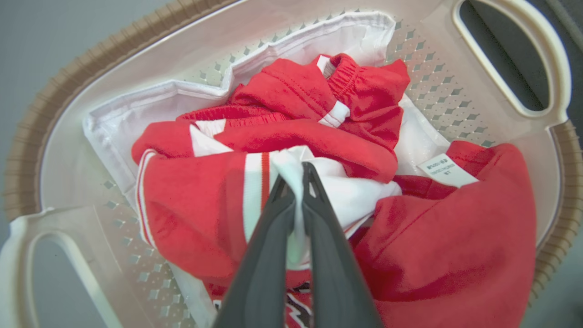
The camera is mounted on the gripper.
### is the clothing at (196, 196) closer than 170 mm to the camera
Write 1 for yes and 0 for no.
1

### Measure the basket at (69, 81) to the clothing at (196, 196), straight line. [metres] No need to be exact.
It's about 0.09 m.

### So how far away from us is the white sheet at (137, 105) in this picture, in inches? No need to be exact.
It's roughly 5 in from the lens.

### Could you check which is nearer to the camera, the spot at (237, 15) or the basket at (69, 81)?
The basket at (69, 81), by the look of it.

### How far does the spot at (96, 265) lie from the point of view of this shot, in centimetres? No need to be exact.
About 11 cm.

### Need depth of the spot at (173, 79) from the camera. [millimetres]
The spot at (173, 79) sits about 142 mm away.

